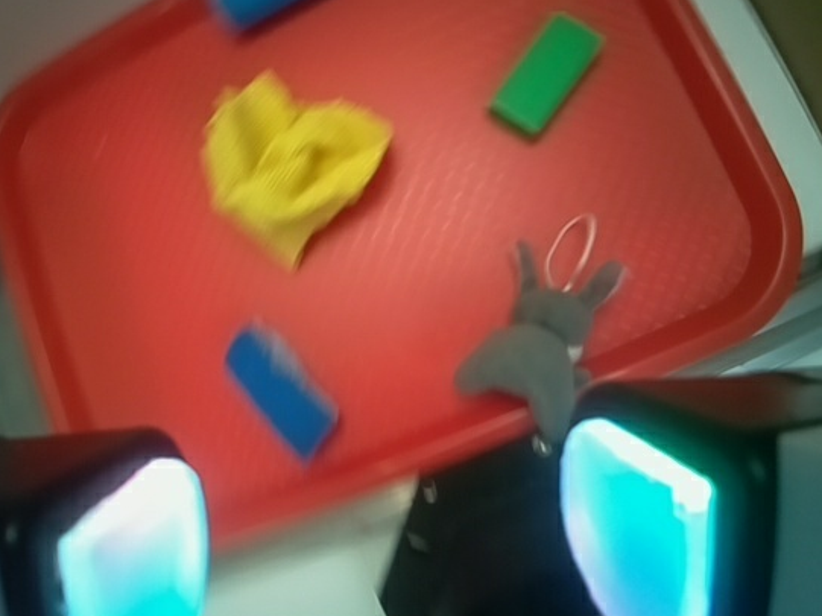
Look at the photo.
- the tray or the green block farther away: The tray.
